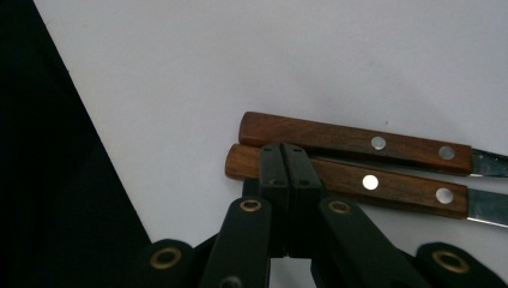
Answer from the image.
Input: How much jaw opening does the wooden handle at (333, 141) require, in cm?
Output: My estimate is 1.3 centimeters.
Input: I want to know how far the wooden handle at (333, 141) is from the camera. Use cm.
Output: 10.9 centimeters, roughly.
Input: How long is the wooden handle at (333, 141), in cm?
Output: Estimated 9.6 centimeters.
